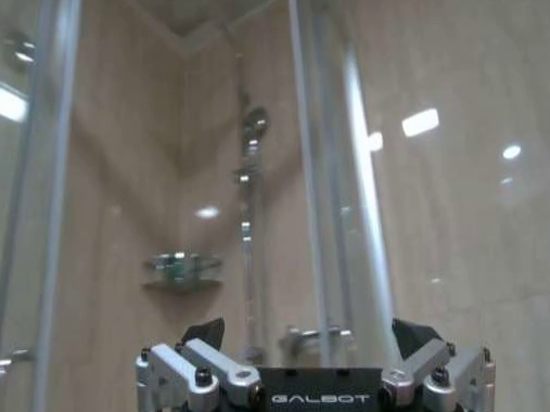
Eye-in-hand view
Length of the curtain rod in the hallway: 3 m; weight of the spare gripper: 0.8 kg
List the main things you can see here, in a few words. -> shower head, rail, corner shelf, tap, glass panels, tiled walls, robot gripper
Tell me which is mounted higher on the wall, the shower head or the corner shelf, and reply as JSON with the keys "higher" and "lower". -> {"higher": "shower head", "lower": "corner shelf"}
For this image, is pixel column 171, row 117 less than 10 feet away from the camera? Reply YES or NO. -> YES
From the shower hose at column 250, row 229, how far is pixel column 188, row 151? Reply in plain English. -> Between the shower hose at column 250, row 229 and pixel column 188, row 151, the distance is 1.6 feet.
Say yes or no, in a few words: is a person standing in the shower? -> No, nobody is there.
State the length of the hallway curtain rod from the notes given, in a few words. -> 3 m
